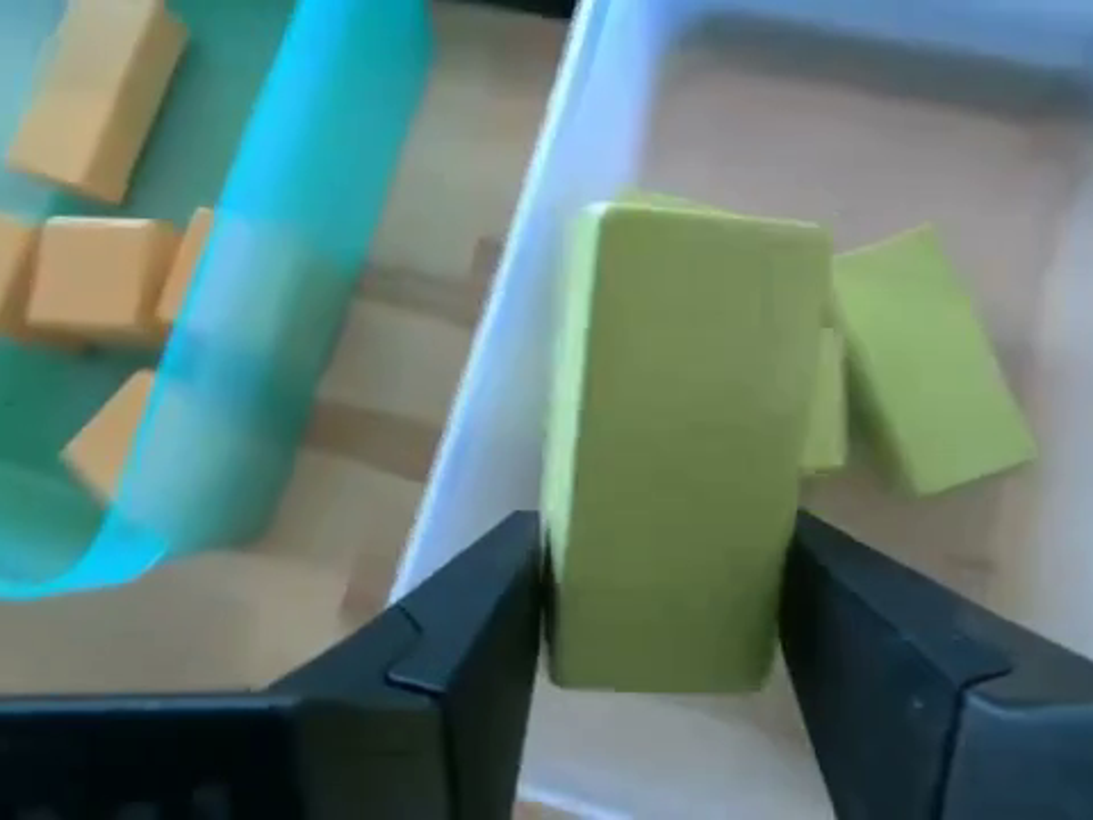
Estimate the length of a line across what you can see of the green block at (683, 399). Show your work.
True size ≈ 5.7 cm
Opposite edges: (654, 690), (703, 212)
Apparent size = √((703 − 654)² + (690 − 212)²) = 481 px
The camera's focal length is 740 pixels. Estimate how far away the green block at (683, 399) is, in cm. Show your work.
Distance = focal length × true size / apparent size = 740 × 5.7 / 481 = 8.8 cm
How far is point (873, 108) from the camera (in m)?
0.202
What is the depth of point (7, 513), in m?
0.183
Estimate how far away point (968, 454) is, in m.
0.170
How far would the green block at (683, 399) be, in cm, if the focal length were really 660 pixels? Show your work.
Distance = focal length × true size / apparent size = 660 × 5.7 / 481 = 7.8 cm
